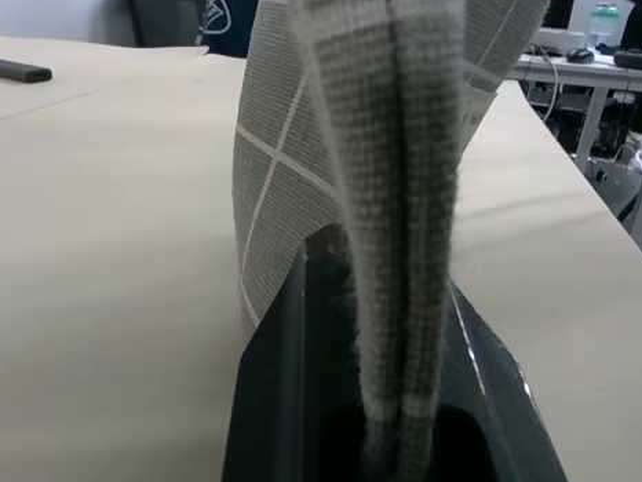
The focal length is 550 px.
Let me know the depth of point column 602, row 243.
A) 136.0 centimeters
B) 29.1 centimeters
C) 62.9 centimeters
B
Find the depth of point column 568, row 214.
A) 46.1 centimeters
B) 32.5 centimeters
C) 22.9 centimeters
B
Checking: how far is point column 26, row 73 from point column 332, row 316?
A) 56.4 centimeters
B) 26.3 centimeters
A
